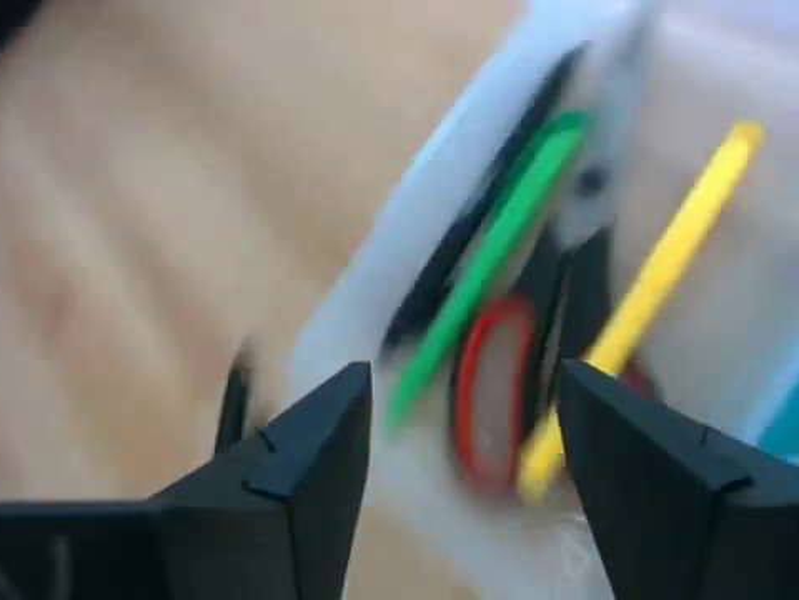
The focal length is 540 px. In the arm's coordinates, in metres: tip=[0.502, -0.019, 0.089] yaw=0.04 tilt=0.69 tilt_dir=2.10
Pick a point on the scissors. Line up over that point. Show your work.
Scissors: at (533, 330)
Spot straight below the gripper: (546, 409)
Offset right in the picture ≈ -0.003 m
Offset up in the picture ≈ 0.028 m
Picture right, in the arm's axes = (cos(yaw), sin(yaw)) = (cos(0.04), sin(0.04)) = (0.999, 0.040)
Picture up, in the arm's axes = (-sin(yaw), cos(yaw)) = (-0.040, 0.999)
Move = offset right × picture right + offset up × picture up = -0.003 × (0.999, 0.040) + 0.028 × (-0.040, 0.999) = (-0.004, 0.028) m
New position = tip + move = (0.502, -0.019) + (-0.004, 0.028) = (0.498, 0.009) m
Distance to move = √((-0.004)² + 0.028²) = 0.028 m
Lined up before moving (within 0.02 m)? 0.028 ≥ 0.02, so no
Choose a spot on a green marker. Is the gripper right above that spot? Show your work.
Green marker: at (555, 144)
Spot straight below the gripper: (546, 409)
Offset right in the picture ≈ 0.009 m
Offset up in the picture ≈ 0.097 m
Picture right, in the arm's axes = (cos(yaw), sin(yaw)) = (cos(0.04), sin(0.04)) = (0.999, 0.040)
Picture up, in the arm's axes = (-sin(yaw), cos(yaw)) = (-0.040, 0.999)
Move = offset right × picture right + offset up × picture up = 0.009 × (0.999, 0.040) + 0.097 × (-0.040, 0.999) = (0.005, 0.097) m
New position = tip + move = (0.502, -0.019) + (0.005, 0.097) = (0.507, 0.078) m
Distance to move = √(0.005² + 0.097²) = 0.097 m
Lined up (within 0.02 m)? 0.097 ≥ 0.02, so no
